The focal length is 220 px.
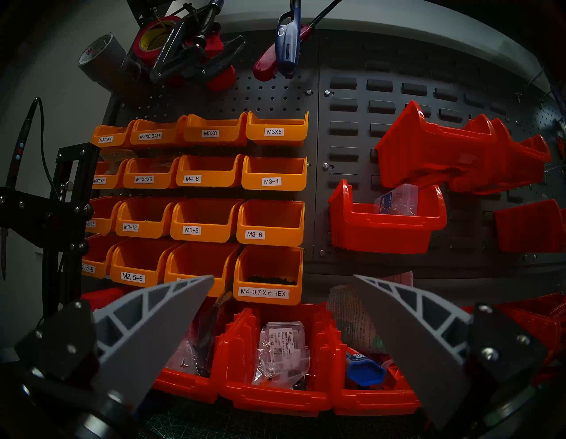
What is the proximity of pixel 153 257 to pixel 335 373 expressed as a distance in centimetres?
33.4

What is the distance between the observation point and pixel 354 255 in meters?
0.355

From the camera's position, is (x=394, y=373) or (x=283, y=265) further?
(x=283, y=265)

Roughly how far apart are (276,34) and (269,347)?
44.9cm

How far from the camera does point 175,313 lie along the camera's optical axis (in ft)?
0.258

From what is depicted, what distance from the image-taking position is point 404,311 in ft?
0.237

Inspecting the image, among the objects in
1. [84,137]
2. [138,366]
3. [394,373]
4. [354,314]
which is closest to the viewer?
[138,366]

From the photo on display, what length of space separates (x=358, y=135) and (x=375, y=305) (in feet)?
1.178

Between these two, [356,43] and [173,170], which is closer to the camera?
[173,170]

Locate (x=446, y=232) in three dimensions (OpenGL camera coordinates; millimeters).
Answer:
(285, -20, -345)

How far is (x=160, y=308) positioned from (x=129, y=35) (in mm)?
826

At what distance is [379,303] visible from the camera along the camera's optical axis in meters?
0.089

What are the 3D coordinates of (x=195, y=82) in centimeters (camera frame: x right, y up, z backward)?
(-12.3, 19.6, -28.1)

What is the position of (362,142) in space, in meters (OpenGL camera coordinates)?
(0.145, 0.141, -0.377)

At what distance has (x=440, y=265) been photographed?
33.9cm

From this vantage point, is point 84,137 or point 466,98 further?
point 84,137

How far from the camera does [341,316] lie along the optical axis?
0.287 m

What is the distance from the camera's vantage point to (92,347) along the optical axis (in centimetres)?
4.5

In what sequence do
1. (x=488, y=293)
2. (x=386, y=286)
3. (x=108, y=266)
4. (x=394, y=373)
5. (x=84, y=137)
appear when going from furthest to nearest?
(x=84, y=137) > (x=488, y=293) > (x=108, y=266) > (x=394, y=373) > (x=386, y=286)

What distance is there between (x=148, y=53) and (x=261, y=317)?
1.625 ft

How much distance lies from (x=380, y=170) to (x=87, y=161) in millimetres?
463

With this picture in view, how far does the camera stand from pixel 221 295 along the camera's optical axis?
25.0cm

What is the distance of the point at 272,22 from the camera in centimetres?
56.2
